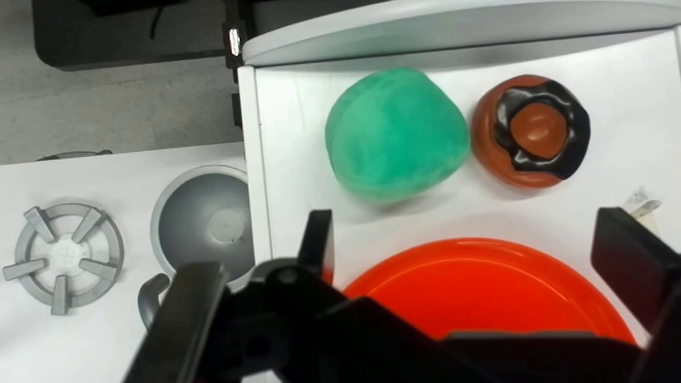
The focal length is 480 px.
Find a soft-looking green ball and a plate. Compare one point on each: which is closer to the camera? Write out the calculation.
Soft-looking green ball: pixel (396, 134), depth: about 20.7 cm
Plate: pixel (485, 287), depth: about 25.6 cm
Depths: 20.7 < 25.6
Closer: soft-looking green ball
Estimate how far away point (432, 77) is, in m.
0.270
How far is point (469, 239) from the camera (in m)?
0.250
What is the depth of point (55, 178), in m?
0.633
